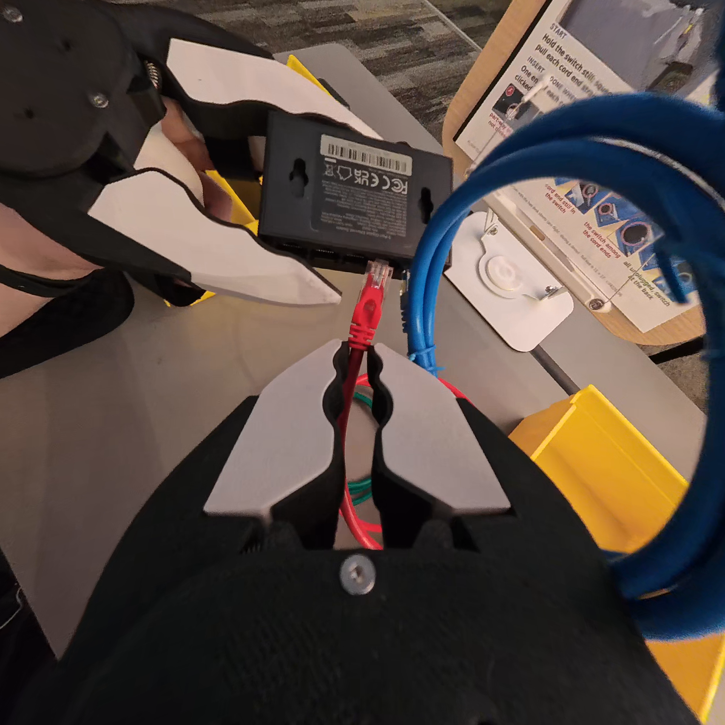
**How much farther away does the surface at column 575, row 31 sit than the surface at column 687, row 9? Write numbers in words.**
thirty-eight millimetres

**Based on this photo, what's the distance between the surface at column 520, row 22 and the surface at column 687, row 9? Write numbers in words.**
one hundred twenty-one millimetres

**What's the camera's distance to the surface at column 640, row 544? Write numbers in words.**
three hundred sixty-two millimetres

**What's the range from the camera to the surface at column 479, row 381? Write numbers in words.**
four hundred ten millimetres

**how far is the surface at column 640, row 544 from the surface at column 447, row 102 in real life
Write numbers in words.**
two thousand four hundred fifty-four millimetres

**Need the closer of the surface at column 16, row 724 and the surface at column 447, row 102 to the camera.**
the surface at column 16, row 724

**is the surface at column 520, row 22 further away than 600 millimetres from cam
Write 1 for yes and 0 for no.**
0

